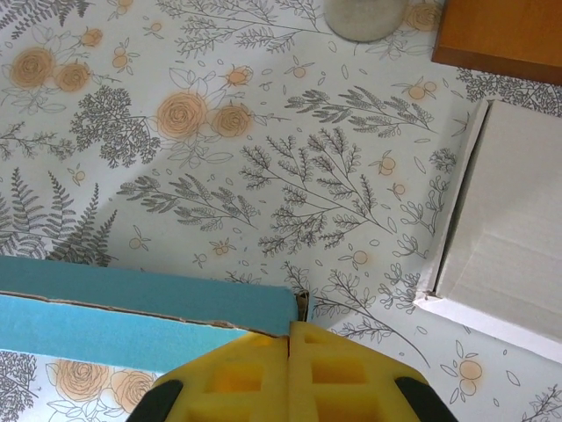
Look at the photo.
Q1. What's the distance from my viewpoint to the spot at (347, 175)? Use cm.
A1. 24.4 centimetres

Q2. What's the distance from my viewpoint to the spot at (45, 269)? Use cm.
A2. 12.7 centimetres

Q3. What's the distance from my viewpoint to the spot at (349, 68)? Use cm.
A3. 26.3 centimetres

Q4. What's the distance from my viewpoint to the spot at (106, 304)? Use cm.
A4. 9.5 centimetres

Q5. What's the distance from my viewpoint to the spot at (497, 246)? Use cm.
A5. 19.3 centimetres

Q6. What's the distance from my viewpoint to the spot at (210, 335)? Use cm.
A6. 9.4 centimetres

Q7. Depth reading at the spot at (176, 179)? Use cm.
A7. 25.6 centimetres

